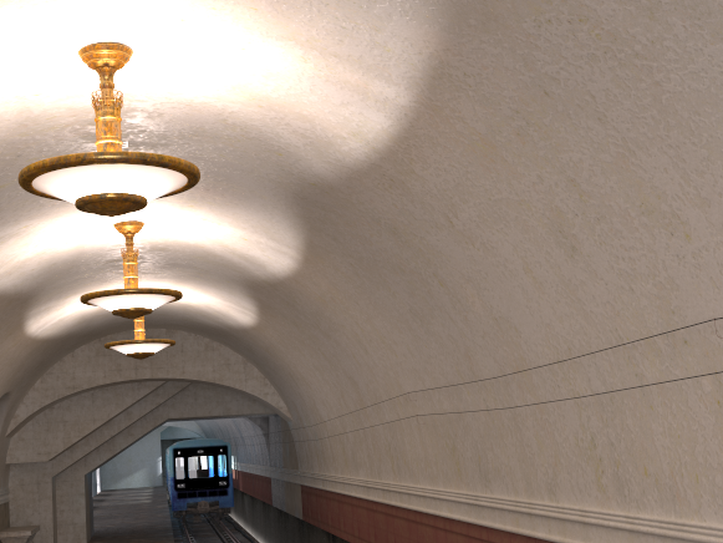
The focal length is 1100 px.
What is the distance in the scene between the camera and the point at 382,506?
1343 cm

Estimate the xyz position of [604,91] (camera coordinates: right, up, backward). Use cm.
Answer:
(101, 75, -471)

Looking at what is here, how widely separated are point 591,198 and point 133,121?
3.48 metres

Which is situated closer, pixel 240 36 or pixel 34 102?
pixel 240 36

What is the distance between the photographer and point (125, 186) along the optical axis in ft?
19.3

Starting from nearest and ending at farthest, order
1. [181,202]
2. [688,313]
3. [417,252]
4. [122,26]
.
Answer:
[688,313] < [122,26] < [417,252] < [181,202]

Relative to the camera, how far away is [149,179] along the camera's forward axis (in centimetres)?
591

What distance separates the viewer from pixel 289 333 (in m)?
14.9

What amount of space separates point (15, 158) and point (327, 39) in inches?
124

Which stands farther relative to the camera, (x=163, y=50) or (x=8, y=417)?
(x=8, y=417)

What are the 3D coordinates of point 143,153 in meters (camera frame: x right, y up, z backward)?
(-1.13, 0.61, -5.69)

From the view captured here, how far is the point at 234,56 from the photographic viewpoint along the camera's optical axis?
6263 mm

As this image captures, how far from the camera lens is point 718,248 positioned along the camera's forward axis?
4766 millimetres

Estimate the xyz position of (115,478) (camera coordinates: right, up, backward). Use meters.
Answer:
(-12.67, -10.67, -55.91)

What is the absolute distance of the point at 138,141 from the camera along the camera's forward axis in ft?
26.4

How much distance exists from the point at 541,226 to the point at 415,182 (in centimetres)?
117

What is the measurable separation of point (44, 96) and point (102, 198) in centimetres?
126

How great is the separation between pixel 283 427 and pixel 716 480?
18724 millimetres

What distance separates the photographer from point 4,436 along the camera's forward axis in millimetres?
19335

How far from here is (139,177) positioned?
585 centimetres

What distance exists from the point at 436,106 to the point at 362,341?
19.8 ft

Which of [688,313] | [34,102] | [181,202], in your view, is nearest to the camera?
[688,313]

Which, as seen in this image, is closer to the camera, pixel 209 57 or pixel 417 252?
pixel 209 57
